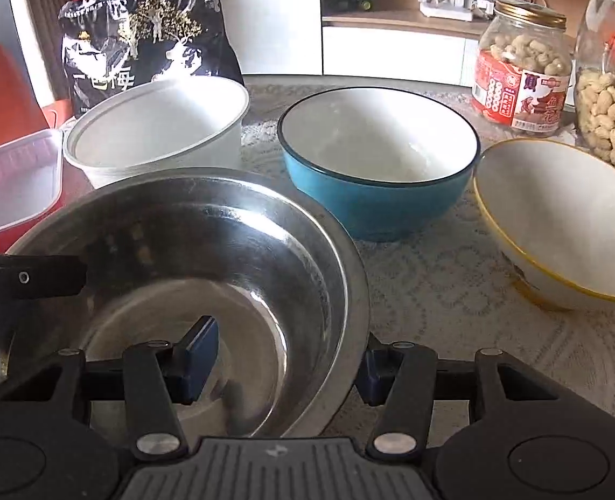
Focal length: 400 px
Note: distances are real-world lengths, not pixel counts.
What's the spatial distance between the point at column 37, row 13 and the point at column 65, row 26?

approx. 107.0 cm

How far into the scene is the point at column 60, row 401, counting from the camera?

approx. 6.2 cm

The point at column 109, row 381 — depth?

approx. 8.2 cm

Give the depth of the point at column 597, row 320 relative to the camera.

approx. 22.9 cm

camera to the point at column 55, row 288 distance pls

approx. 14.3 cm

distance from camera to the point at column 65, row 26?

approx. 37.7 cm

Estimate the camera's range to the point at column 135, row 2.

approx. 34.3 cm

